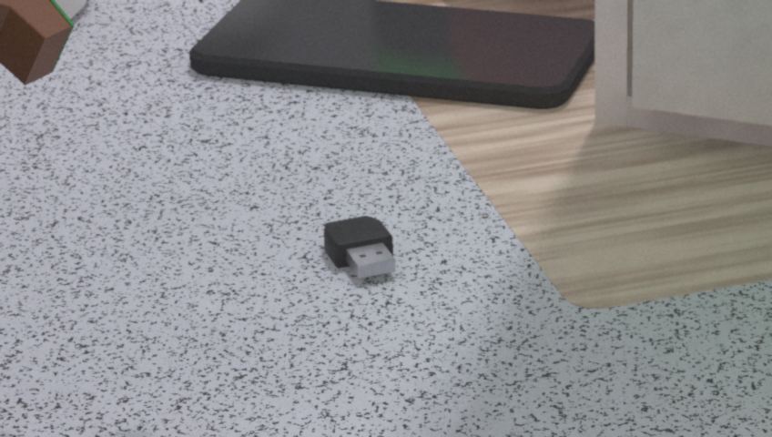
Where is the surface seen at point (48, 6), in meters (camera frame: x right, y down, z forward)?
(-0.080, -0.050, 0.585)

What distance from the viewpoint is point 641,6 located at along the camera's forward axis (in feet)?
2.653

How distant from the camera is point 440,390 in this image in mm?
690

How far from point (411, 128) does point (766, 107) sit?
12.3cm

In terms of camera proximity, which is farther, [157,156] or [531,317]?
[157,156]

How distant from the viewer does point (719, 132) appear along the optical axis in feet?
2.725

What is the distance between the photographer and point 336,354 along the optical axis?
0.710 metres

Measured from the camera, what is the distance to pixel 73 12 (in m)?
0.943

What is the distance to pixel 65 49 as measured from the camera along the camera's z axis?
3.032 ft

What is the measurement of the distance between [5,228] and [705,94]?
23.3 centimetres

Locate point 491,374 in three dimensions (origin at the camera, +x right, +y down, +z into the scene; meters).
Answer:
(0.030, 0.044, 0.697)

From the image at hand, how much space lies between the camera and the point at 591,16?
93.4cm

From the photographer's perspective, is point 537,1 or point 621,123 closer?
point 621,123

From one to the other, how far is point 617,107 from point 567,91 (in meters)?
0.025

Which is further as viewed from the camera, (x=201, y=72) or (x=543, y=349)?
(x=201, y=72)

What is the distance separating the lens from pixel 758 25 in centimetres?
79.5
